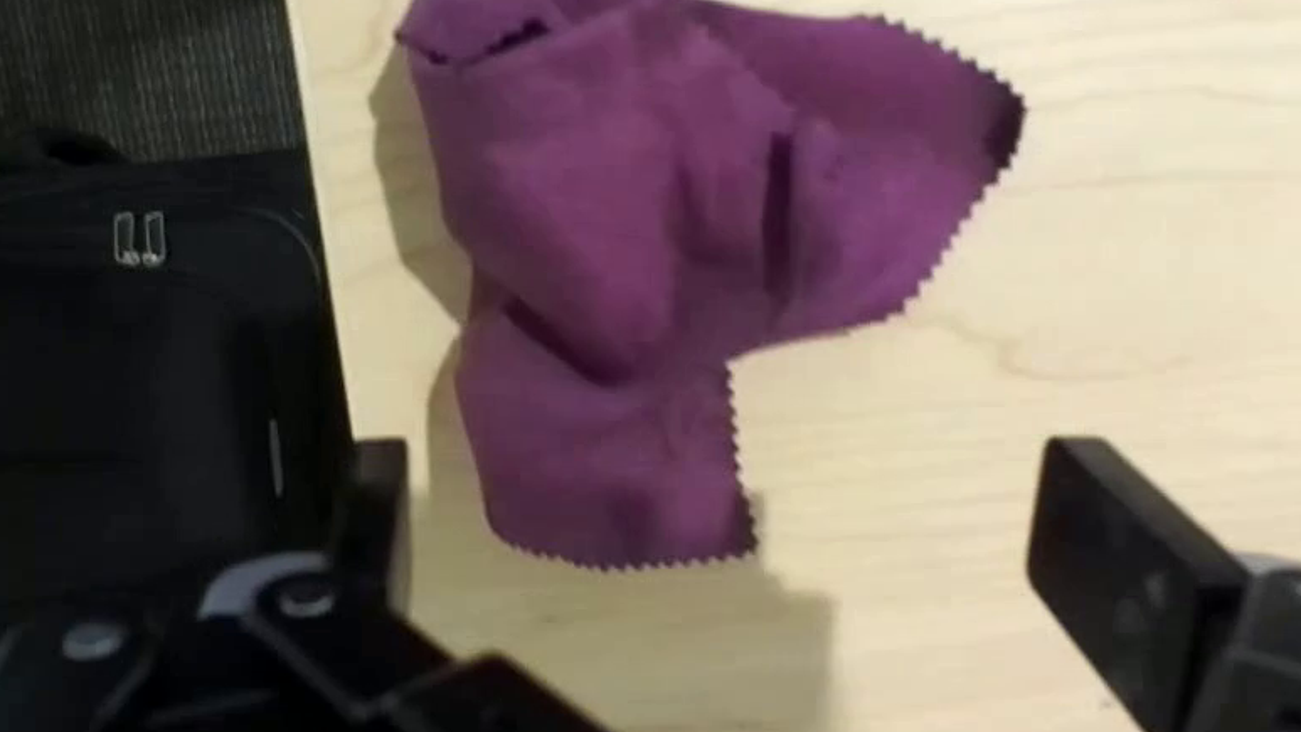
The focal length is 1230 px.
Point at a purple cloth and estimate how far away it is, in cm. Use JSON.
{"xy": [714, 162], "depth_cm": 20.8}
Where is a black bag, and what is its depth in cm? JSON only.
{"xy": [32, 423], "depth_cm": 82.8}
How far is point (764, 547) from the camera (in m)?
0.264
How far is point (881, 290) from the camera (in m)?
0.237
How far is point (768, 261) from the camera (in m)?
0.213
